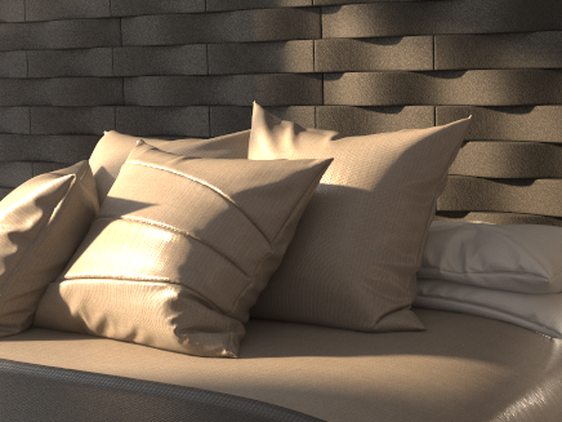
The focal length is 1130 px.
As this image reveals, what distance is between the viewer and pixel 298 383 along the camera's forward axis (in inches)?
85.9

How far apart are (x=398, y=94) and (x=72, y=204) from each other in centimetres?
108

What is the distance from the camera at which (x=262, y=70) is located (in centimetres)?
353

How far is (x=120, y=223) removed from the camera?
257 centimetres

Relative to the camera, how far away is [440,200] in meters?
3.20

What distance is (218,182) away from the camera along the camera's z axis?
2544 millimetres

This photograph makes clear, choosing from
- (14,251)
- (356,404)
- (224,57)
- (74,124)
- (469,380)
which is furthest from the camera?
(74,124)

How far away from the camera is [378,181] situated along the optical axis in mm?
2618

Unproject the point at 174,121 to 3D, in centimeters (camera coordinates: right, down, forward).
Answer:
(-35, -29, 375)

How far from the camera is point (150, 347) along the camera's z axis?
2.50 metres

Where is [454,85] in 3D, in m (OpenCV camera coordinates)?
(0.49, -0.35, 3.17)

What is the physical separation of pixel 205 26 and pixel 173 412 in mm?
1909

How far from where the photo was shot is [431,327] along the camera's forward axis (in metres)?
2.58

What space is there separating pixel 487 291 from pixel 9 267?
111 centimetres

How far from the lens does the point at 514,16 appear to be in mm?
3009

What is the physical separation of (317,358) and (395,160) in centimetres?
54

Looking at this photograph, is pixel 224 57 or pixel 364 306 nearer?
pixel 364 306

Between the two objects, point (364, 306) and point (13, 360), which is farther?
point (364, 306)

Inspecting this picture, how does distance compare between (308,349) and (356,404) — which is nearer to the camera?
(356,404)

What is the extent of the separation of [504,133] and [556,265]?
0.58 metres

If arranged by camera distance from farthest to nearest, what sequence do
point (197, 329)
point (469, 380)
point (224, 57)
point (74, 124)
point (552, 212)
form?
1. point (74, 124)
2. point (224, 57)
3. point (552, 212)
4. point (197, 329)
5. point (469, 380)

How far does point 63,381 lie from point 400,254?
2.72ft

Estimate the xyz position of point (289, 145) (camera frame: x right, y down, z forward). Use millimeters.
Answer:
(22, -162, 2786)
